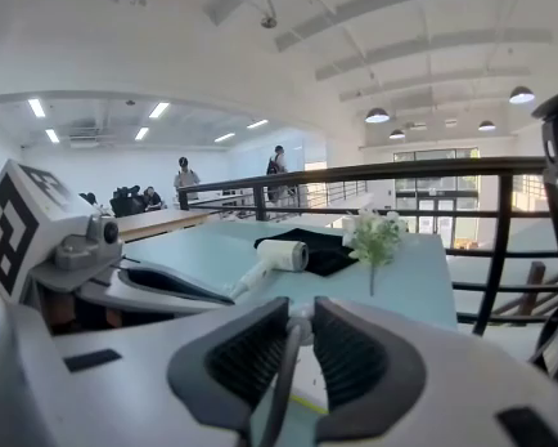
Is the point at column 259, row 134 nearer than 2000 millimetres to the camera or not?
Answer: no
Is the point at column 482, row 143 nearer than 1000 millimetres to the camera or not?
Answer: no
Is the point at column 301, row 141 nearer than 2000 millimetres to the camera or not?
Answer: no
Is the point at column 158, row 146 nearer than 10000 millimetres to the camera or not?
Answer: yes
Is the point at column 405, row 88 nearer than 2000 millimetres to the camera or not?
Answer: no
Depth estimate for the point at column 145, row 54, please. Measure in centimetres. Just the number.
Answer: 168.8
